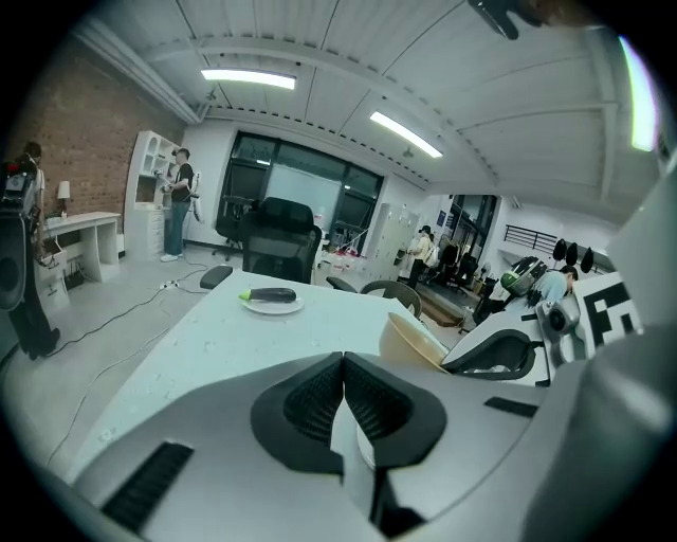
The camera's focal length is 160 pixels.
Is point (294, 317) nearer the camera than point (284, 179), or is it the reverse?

Point (294, 317).

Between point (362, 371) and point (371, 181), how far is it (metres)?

4.3 m.

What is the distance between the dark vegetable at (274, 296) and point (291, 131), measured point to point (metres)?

3.6 m.

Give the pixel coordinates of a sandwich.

I can't spot any sandwich.

